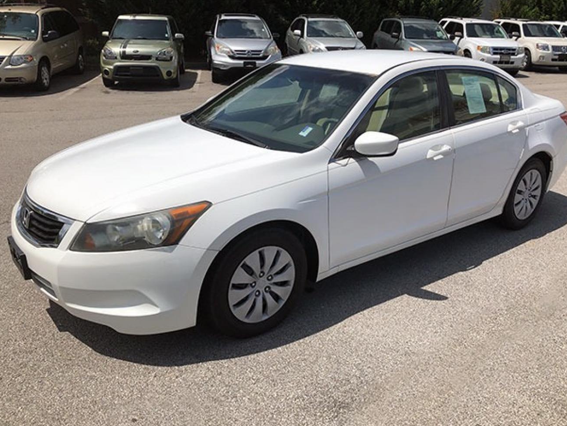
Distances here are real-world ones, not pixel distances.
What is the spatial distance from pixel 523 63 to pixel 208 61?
10122 millimetres

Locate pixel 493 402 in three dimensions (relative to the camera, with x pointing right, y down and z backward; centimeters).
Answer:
(108, 98, -297)

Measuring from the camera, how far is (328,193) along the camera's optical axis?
11.7ft

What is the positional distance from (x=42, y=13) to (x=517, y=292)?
1300cm

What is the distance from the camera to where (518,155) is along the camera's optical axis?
4.84 meters

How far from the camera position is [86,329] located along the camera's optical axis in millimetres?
3562

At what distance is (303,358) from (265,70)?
8.35 feet

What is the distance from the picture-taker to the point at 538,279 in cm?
433

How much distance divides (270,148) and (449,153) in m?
1.41

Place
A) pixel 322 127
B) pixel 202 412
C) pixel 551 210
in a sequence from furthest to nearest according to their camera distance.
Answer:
pixel 551 210
pixel 322 127
pixel 202 412

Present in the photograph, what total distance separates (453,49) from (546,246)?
13.9 m

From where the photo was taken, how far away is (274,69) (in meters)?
4.75

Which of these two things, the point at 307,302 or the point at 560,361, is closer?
the point at 560,361

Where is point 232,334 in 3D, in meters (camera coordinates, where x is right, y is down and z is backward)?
(-0.30, 0.72, -3.41)

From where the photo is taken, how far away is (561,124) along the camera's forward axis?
17.4 ft

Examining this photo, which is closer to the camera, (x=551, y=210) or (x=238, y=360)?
(x=238, y=360)

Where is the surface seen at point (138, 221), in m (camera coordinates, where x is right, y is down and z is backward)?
(-0.76, 0.04, -3.05)

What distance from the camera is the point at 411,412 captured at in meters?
2.89

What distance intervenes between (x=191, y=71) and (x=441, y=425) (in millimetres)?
16413

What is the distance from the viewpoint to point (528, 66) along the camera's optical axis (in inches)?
820

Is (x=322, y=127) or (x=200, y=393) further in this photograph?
(x=322, y=127)

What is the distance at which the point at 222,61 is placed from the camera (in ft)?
47.6

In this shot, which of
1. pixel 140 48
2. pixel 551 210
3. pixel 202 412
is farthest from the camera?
pixel 140 48
